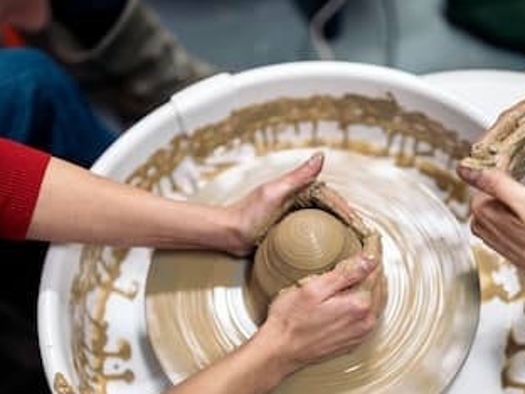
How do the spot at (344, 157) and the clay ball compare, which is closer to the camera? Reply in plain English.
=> The clay ball, it seems.
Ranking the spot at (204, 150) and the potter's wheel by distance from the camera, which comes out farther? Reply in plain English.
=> the spot at (204, 150)
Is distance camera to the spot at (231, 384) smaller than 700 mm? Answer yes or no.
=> No
